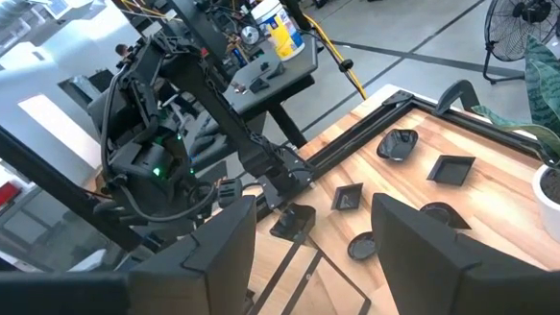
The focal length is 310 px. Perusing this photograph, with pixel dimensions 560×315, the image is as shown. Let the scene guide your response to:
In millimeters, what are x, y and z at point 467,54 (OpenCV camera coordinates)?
(1439, -793, 2332)

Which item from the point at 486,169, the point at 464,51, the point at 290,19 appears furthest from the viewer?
the point at 464,51

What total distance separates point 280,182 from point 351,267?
0.288m

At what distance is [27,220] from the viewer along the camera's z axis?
1545 millimetres

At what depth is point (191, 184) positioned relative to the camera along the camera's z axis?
44.3 centimetres

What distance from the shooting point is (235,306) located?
8.0 centimetres

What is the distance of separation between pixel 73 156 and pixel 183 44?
213.07 inches

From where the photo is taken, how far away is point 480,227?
0.440 meters

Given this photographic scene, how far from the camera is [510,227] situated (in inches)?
16.36

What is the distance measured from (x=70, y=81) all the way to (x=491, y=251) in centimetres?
607.1

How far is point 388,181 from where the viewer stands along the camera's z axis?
611 mm

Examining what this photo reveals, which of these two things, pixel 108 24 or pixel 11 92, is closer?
pixel 11 92

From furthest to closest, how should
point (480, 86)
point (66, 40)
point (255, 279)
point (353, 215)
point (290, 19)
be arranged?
point (66, 40), point (480, 86), point (290, 19), point (353, 215), point (255, 279)

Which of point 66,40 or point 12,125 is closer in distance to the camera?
point 12,125

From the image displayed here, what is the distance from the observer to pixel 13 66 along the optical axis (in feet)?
15.117

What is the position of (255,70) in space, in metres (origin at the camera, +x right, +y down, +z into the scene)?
(-0.096, -0.349, 1.247)

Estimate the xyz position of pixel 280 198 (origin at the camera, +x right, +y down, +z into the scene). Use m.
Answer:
(0.003, 0.097, 0.747)

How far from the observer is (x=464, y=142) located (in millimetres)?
572

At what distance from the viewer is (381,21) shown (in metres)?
3.982

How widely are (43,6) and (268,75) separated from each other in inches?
175.90

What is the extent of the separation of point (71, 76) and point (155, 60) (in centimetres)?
564.8

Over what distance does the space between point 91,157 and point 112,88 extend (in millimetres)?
5508

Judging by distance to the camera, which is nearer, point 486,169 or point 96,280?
point 96,280
